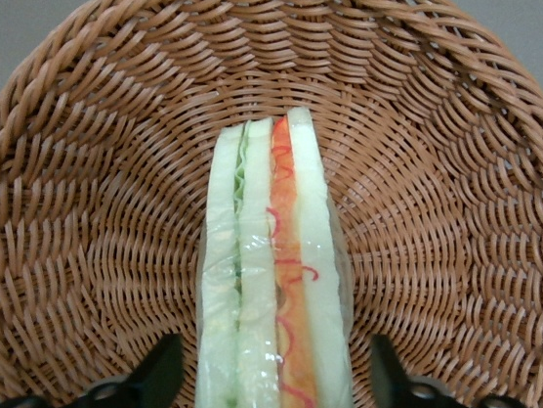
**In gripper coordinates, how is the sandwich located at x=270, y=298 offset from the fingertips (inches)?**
left 0.0; up 1.3; back 1.2

